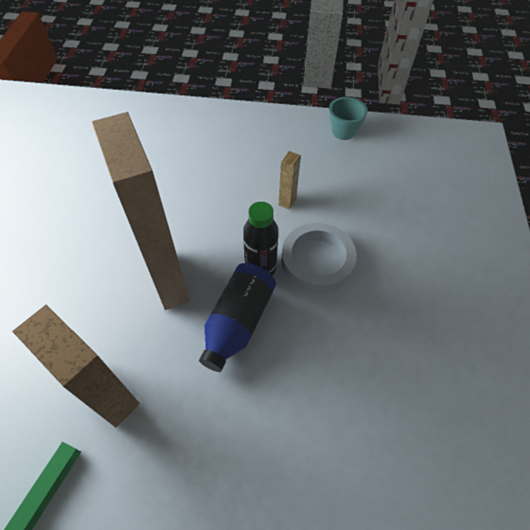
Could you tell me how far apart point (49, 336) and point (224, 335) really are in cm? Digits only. 18.9
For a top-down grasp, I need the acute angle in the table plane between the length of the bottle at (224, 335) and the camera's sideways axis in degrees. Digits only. 67
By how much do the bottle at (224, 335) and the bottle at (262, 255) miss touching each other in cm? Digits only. 1.1
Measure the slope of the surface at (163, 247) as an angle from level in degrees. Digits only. 90
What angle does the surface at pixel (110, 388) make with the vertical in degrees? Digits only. 0
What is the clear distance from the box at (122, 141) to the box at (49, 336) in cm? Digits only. 10.2
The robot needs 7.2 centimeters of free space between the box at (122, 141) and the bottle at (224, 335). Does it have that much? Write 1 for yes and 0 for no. 0
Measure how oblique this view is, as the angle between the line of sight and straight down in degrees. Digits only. 32
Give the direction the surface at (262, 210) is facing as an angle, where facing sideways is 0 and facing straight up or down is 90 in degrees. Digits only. 90
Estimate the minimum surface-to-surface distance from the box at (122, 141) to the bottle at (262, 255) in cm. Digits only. 8.7
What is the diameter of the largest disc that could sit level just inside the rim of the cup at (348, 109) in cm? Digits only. 5.5
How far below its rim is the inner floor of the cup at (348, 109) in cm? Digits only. 4.5
